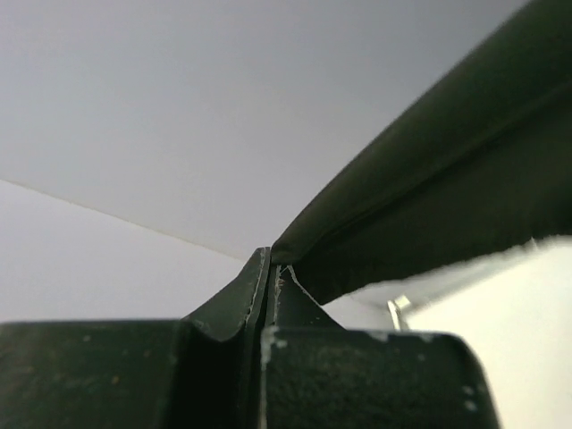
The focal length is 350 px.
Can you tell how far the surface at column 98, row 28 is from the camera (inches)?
11.5 in.
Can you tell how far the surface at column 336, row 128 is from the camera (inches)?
14.9 in.
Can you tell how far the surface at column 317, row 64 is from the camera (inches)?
12.7 in.
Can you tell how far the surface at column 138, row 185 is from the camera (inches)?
16.9 in.
